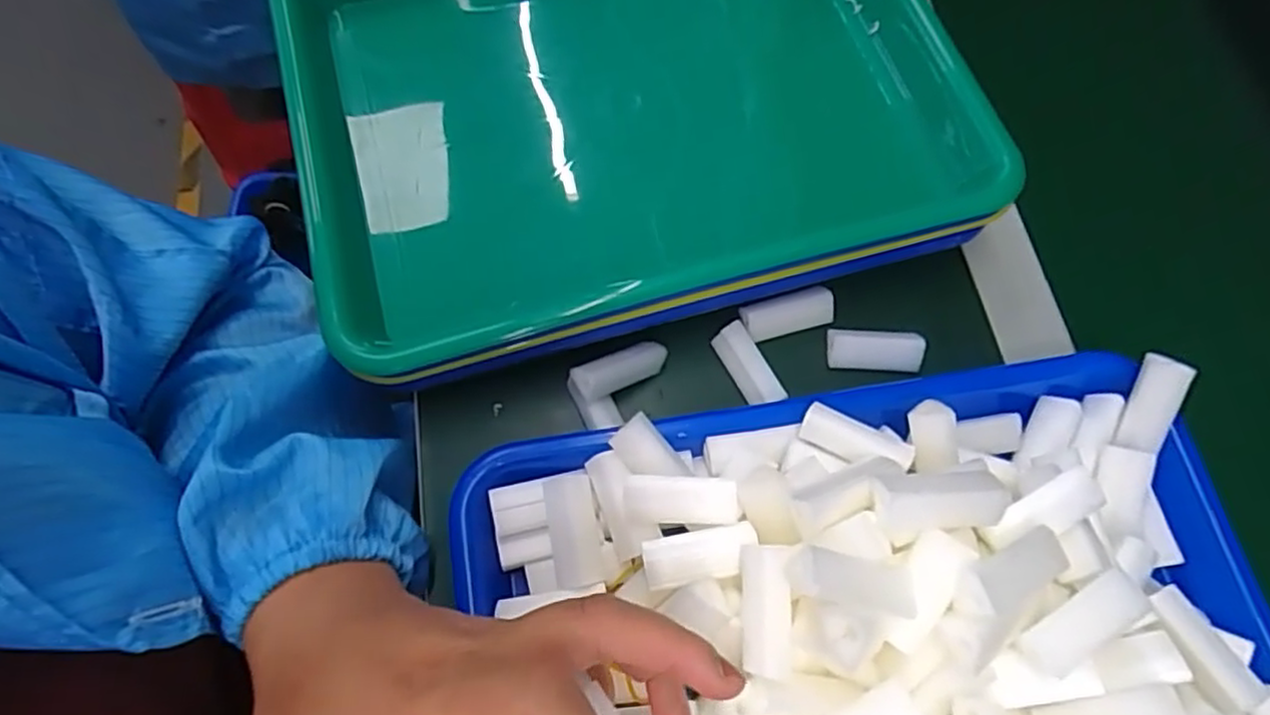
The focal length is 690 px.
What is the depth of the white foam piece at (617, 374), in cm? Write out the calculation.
Endpoints: (571, 389), (667, 353)
Actual span ≈ 5.0 cm
Span in pixels = √((667 - 571)² + (389 - 353)²) = 103 px
Distance = focal length · actual span / span in pixels = 690 · 5.0 / 103 = 33.5 cm
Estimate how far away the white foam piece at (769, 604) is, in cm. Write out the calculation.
Endpoints: (767, 545), (764, 678)
Actual span ≈ 4.9 cm
Span in pixels = √((767 - 764)² + (678 - 545)²) = 133 px
Distance = focal length · actual span / span in pixels = 690 · 4.9 / 133 = 25.4 cm
